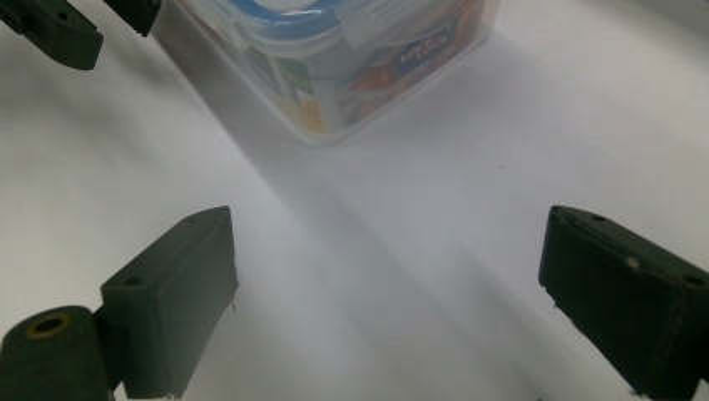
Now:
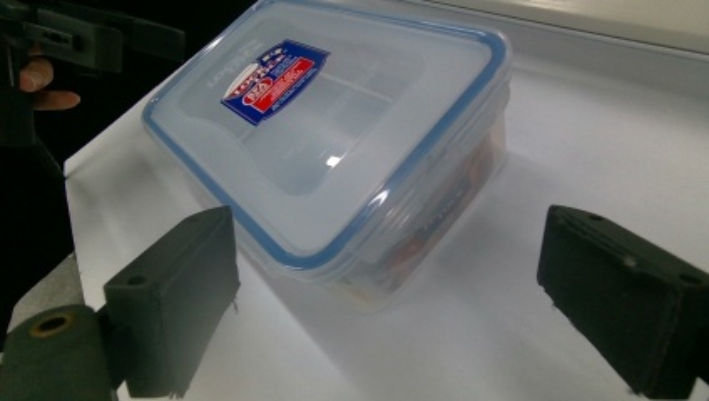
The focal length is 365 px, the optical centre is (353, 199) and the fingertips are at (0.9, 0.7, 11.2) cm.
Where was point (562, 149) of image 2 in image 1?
[545, 39]
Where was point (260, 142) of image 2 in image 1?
out of view
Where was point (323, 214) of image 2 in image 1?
out of view
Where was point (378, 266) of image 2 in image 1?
[349, 76]
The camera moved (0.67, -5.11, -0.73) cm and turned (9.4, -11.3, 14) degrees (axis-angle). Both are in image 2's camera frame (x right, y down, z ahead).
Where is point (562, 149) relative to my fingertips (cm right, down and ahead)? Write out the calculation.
Match in image 1: (545, 39)
Lens distortion: small
With the camera's turn undone = (545, 39) rotated by (-9.4, 11.3, -14) degrees = (588, 40)
Parallax in y = 40 − 149 = -109 px
Pixels from centre = 40 − 199 = -159 px
Depth = (focal length × move down − pixels from centre × move ahead) ÷ parallax = (365 × (-5.11) − (-159) × (-0.73)) ÷ (-109) = (-1865.15 − 116.07) ÷ (-109) = -1981.22 ÷ (-109) = 18.2 cm
Right of the camera ≈ 10.5 cm
Down from the camera ≈ -2.6 cm
Offset = (right, down, depth) − fingertips = (10.5, -2.6, 18.2) − (0.9, 0.7, 11.2) = (9.6, -3.3, 7.0) cm
Between the fingers? no
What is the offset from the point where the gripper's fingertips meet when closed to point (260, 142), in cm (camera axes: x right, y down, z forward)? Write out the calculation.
Match in image 1: out of view, so can't triangulate
Depth by eye ≈ 15.7 cm
Right of the camera = (x − centre x) × depth ÷ focal length = (260 − 353) × 15.7 ÷ 365 = -4.0 cm
Down from the camera = (y − centre y) × depth ÷ focal length = (142 − 199) × 15.7 ÷ 365 = -2.5 cm
Offset = (right, down, depth) − fingertips = (-4.0, -2.5, 15.7) − (0.9, 0.7, 11.2) = (-4.9, -3.2, 4.5) cm
Between the fingers? no
